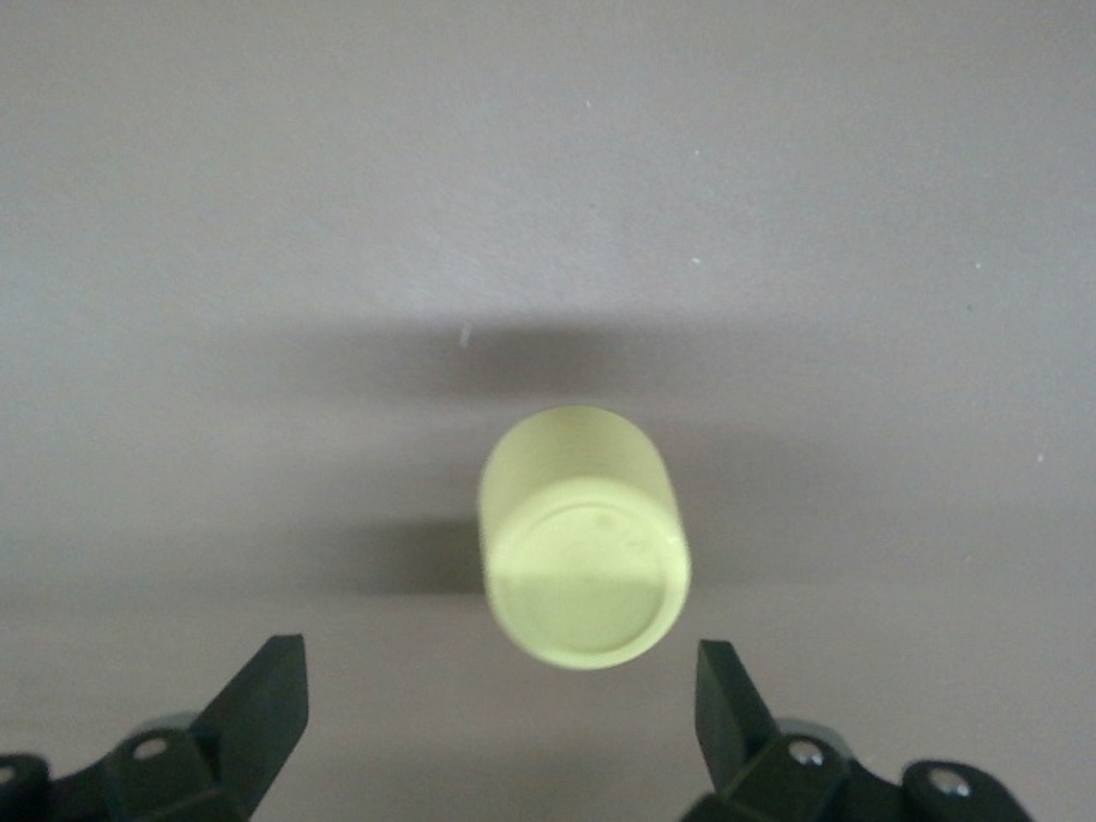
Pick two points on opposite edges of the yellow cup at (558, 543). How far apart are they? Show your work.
Real size ≈ 5.8 cm
Edges: (481, 564), (678, 512)
Apparent size = √((678 − 481)² + (564 − 512)²) = 204 px
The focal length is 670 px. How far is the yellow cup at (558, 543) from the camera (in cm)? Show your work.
Depth = focal length × real size / apparent size = 670 × 5.8 / 204 = 19.0 cm
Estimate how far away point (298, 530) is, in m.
0.268
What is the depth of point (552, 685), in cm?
27.9
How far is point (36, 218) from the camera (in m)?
0.249
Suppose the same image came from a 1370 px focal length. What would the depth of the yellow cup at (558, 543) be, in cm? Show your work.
Depth = focal length × real size / apparent size = 1370 × 5.8 / 204 = 39.0 cm
